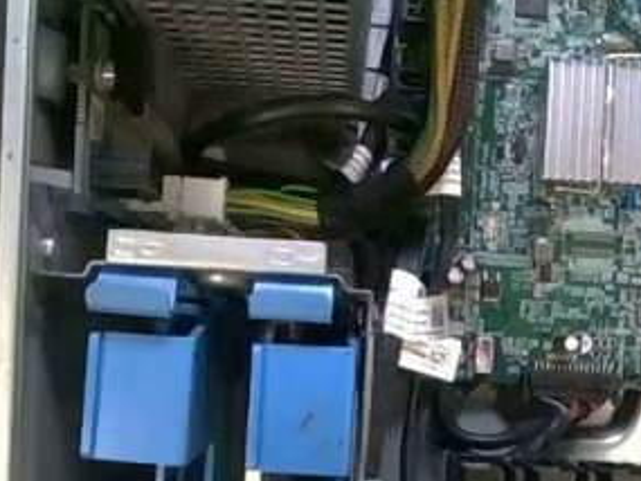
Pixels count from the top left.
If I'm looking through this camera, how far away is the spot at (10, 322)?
16.8 cm.
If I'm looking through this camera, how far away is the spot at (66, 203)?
19.7 cm.
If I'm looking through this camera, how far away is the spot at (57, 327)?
18.8 cm.
